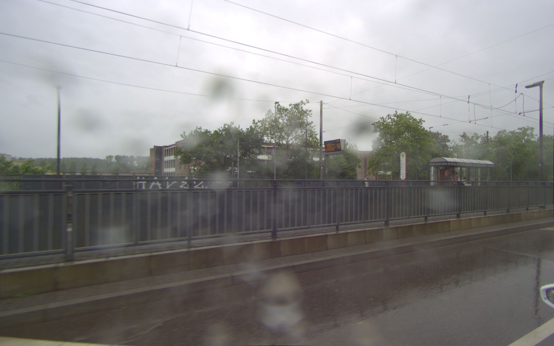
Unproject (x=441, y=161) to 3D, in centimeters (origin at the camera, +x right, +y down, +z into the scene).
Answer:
(1450, -121, 2538)

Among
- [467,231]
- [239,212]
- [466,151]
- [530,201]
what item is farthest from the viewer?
[466,151]

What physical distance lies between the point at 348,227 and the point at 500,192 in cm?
663

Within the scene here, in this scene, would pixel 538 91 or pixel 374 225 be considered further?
pixel 538 91

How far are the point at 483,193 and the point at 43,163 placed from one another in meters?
39.0

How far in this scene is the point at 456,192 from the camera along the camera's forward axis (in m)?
7.62

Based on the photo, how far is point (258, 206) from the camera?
4.73 m

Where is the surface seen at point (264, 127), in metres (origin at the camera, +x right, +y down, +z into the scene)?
(-1.82, -5.81, 36.20)

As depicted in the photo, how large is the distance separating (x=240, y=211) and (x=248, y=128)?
3173 cm

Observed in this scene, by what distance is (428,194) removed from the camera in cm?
706

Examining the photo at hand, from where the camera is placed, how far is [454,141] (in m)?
57.6

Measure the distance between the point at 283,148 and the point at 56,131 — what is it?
84.4 feet

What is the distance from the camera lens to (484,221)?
815 cm

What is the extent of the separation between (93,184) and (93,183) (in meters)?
0.05

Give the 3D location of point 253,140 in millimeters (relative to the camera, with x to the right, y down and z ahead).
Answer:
(-3127, -4018, 34540)

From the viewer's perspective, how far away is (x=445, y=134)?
61.0 meters

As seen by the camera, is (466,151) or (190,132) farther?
(466,151)

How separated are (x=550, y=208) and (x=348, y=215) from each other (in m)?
10.0

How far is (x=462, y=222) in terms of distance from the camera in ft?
24.8

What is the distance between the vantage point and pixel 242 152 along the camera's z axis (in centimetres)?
3675

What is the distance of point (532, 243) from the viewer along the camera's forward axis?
10.3 metres

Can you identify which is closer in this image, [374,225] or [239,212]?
[239,212]

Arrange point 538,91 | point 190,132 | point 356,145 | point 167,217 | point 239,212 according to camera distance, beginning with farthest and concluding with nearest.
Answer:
point 356,145, point 190,132, point 538,91, point 239,212, point 167,217
